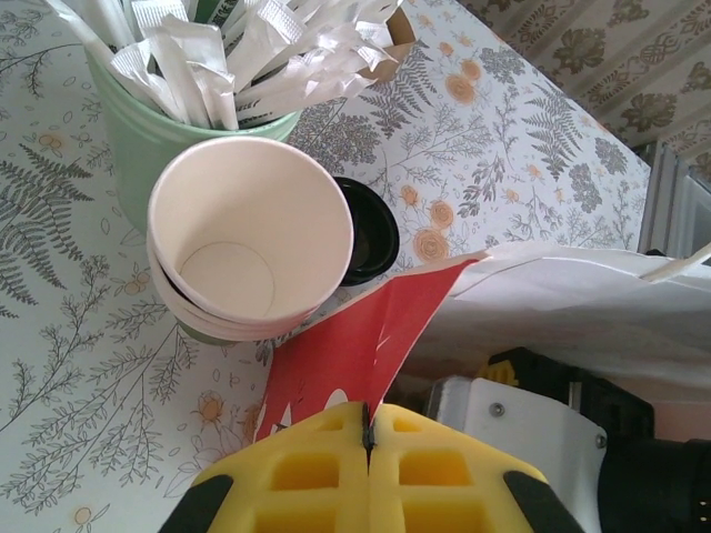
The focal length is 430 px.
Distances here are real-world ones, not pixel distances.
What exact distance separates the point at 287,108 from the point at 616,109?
2.128 feet

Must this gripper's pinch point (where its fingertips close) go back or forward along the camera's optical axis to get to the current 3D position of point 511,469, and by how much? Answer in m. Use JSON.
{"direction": "back", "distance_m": 0.030}

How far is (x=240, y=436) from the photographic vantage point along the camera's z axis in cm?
30.3

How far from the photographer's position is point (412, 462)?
70 mm

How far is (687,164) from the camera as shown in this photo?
0.667 m

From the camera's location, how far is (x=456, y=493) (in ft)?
0.191

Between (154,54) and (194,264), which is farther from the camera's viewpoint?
(194,264)

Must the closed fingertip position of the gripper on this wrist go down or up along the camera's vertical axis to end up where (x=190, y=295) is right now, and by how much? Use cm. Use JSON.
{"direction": "up", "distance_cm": 2.3}

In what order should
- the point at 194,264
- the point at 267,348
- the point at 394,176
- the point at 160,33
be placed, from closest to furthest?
the point at 160,33 < the point at 194,264 < the point at 267,348 < the point at 394,176

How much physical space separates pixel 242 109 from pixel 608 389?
21.7 centimetres

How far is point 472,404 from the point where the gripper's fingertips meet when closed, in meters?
0.092

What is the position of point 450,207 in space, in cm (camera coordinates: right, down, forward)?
(9.4, -6.2, 44.7)

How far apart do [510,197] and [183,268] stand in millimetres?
362

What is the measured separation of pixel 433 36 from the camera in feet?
1.711

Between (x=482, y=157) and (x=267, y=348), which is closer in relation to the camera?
(x=267, y=348)

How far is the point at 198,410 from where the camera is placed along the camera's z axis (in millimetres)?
298

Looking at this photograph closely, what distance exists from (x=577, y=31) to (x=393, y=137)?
1.174 ft

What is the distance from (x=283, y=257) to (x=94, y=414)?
157mm

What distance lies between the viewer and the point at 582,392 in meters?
0.207

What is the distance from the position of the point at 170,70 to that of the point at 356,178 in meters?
0.268

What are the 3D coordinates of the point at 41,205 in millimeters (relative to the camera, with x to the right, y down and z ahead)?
(-221, -43, 298)

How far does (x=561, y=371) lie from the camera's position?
22.4 cm

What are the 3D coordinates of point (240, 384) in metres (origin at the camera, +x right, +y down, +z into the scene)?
(-0.086, 0.086, 0.314)

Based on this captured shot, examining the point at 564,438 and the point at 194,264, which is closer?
the point at 564,438

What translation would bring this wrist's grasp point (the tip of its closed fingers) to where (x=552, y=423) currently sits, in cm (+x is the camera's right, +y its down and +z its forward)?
(7.9, 3.1, 8.5)

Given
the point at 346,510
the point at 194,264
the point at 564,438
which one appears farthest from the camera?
the point at 194,264

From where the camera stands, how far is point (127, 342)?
0.293m
